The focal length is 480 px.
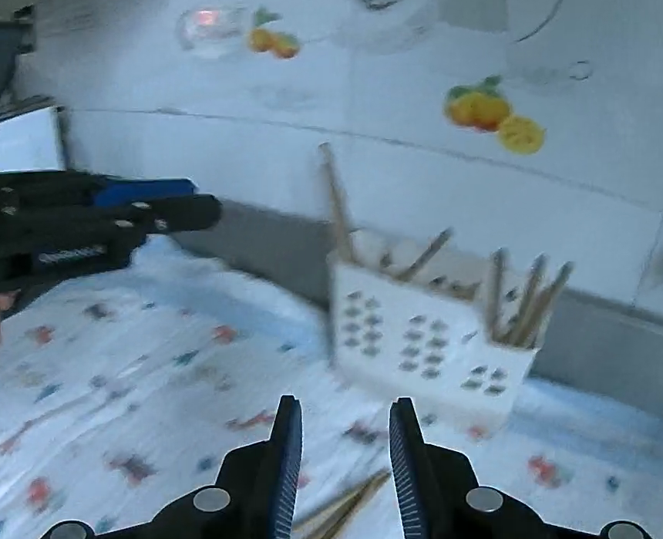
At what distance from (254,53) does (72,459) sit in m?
0.458

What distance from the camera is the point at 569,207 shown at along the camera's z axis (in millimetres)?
408

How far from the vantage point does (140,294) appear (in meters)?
0.601

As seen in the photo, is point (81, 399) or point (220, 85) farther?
point (220, 85)

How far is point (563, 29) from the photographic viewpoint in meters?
0.338

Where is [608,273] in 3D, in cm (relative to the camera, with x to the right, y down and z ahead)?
(27.6, 0.1, 41.5)

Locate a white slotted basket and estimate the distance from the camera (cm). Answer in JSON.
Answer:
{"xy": [419, 344], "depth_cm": 40.8}

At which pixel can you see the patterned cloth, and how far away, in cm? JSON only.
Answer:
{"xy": [126, 385], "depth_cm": 45.9}

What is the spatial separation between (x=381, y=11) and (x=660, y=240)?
344 millimetres

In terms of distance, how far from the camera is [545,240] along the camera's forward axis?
434 mm

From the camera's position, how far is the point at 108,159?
0.677 meters

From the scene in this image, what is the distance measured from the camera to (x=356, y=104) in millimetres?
463

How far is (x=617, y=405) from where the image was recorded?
1.415ft

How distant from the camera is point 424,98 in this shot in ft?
1.408

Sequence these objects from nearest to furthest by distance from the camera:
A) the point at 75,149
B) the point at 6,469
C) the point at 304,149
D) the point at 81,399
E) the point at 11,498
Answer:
the point at 11,498 < the point at 6,469 < the point at 81,399 < the point at 304,149 < the point at 75,149

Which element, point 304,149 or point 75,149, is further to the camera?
point 75,149

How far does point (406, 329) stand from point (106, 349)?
0.344 m

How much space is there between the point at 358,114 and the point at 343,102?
2.0cm

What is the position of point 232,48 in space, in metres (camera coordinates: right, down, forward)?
(-0.113, -0.254, 0.493)
